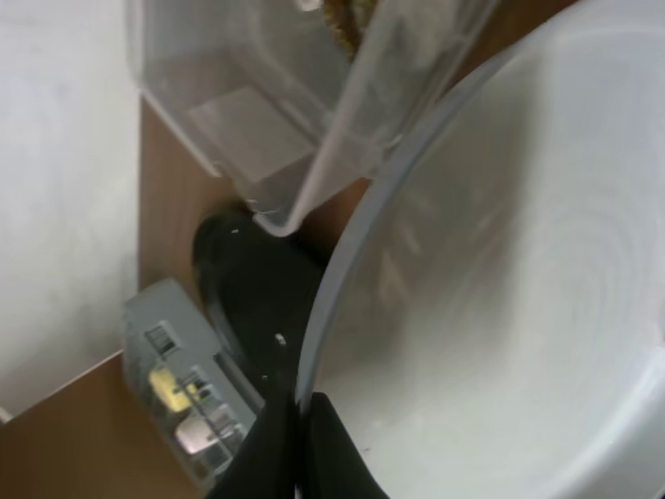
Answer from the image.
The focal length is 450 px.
> does pixel (275,452) sit further than 10 cm away from the lens
no
> Camera-wise, pixel (10,463) or pixel (211,331), which is closer?
That would be pixel (211,331).
> Pixel (43,169) or pixel (305,264), which one's closer?
It looks like pixel (305,264) is nearer.
> Is pixel (92,420) or is pixel (269,470) the farther one from the camera?
It would be pixel (92,420).
